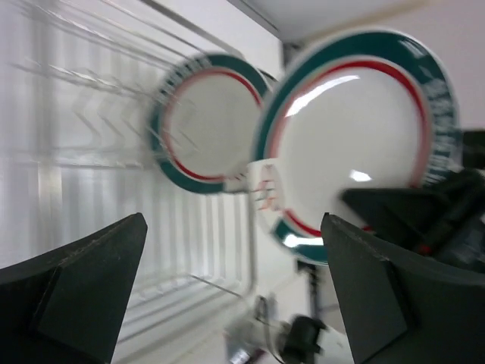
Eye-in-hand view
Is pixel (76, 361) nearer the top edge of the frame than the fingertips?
No.

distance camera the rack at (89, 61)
About 38.8 cm.

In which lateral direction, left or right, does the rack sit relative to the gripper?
Left.

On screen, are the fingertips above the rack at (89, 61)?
No.

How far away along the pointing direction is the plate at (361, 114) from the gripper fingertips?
About 12.7 cm.

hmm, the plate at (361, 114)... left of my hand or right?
Right.

